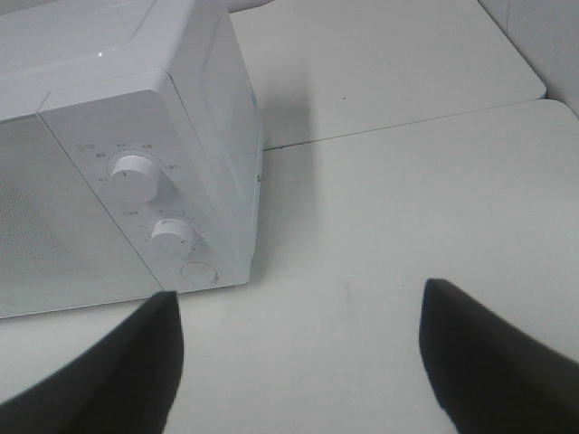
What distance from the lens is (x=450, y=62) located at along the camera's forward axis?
68.8 centimetres

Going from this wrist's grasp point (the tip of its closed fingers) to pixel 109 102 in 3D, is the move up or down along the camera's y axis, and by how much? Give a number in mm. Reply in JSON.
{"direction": "up", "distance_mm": 98}

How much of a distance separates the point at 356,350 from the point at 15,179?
311 mm

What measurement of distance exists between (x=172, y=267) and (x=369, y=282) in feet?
0.63

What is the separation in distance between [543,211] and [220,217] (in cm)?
32.9

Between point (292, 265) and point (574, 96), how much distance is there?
1.281 ft

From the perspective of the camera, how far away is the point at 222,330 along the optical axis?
1.447ft

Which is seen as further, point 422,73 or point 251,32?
point 251,32

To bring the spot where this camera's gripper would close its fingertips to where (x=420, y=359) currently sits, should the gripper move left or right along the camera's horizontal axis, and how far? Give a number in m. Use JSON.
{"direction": "right", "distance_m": 0.032}

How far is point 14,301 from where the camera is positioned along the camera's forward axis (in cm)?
47.0

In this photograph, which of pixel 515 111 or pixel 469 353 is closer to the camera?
pixel 469 353

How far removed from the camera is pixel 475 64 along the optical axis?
0.67 m

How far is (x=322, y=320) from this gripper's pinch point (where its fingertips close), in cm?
31.8

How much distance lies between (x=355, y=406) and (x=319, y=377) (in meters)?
0.04

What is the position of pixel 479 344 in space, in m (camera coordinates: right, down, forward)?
(0.039, 0.029, 0.094)

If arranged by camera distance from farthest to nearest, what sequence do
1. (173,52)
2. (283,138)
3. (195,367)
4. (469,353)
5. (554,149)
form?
1. (283,138)
2. (554,149)
3. (195,367)
4. (173,52)
5. (469,353)

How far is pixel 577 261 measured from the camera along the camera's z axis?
42.0 cm

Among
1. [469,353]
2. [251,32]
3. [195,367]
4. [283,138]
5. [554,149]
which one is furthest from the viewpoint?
[251,32]

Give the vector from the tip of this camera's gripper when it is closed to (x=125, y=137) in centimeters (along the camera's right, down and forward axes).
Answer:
(-11.8, -7.7, 20.5)

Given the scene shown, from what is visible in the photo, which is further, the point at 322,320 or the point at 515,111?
the point at 515,111

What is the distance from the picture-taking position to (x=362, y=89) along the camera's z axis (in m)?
0.69

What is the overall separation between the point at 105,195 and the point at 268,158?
276mm

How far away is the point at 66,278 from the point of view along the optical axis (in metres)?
0.44

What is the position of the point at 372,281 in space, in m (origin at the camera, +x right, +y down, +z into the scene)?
(0.081, 0.079, 0.446)

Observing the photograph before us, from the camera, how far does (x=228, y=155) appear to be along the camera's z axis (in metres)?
0.45

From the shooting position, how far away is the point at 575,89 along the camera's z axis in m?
0.54

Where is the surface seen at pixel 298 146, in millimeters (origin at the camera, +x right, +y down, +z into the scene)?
(11, -74, 615)
